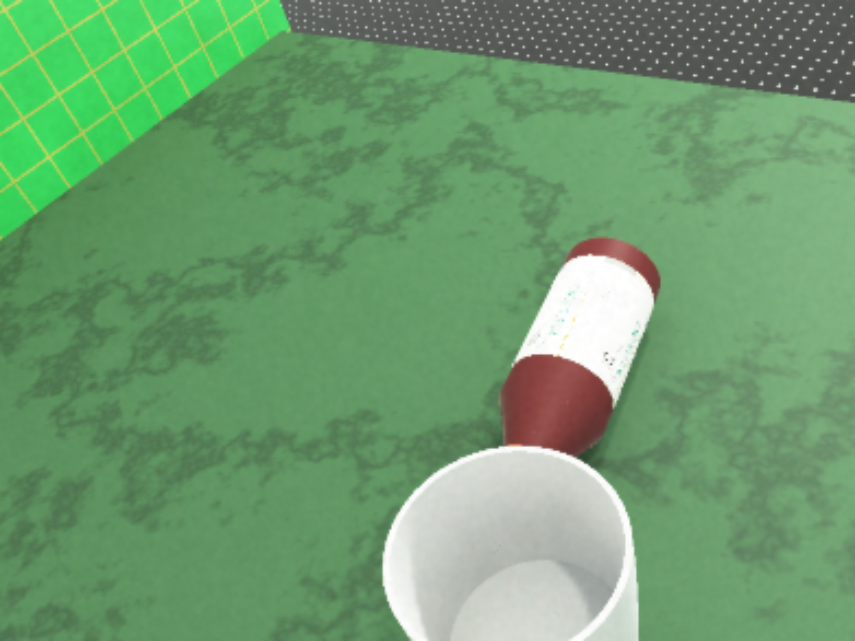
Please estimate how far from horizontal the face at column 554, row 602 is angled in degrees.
0°.
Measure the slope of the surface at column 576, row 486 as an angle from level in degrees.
88°.
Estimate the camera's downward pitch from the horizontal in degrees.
41°.
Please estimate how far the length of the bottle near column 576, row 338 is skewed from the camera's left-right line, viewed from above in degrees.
65°.
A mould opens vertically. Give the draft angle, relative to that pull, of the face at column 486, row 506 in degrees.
3°.
